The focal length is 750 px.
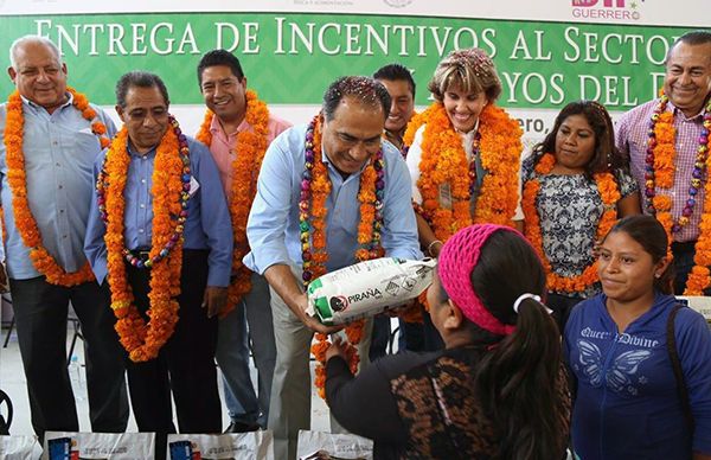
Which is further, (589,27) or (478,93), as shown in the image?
(589,27)

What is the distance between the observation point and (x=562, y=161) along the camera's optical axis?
3.31 metres

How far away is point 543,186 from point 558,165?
0.14m

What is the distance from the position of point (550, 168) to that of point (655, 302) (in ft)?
3.44

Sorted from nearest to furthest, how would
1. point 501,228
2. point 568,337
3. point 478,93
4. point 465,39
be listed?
1. point 501,228
2. point 568,337
3. point 478,93
4. point 465,39

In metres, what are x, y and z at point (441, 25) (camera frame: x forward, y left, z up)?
(5.40, -0.62, 1.47)

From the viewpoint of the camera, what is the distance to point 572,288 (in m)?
3.18

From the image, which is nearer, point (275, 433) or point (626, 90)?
point (275, 433)

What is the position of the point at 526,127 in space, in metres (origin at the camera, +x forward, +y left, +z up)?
(5.53, -1.26, 0.76)

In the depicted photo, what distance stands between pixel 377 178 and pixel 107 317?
1.34m

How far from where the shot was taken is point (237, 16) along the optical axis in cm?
535

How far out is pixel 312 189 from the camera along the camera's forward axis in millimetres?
2691

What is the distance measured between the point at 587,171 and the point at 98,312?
2192 millimetres

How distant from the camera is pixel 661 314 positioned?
235 centimetres

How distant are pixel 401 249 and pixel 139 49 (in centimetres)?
344

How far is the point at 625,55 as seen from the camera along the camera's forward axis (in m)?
5.47

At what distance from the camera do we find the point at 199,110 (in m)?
5.36

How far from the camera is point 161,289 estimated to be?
117 inches

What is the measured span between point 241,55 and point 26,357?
286 cm

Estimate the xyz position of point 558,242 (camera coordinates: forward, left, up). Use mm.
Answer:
(3207, -869, -53)

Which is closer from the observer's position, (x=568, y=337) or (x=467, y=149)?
(x=568, y=337)

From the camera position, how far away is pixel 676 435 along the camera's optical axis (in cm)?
229

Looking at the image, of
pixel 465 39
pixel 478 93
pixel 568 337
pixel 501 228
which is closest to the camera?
pixel 501 228
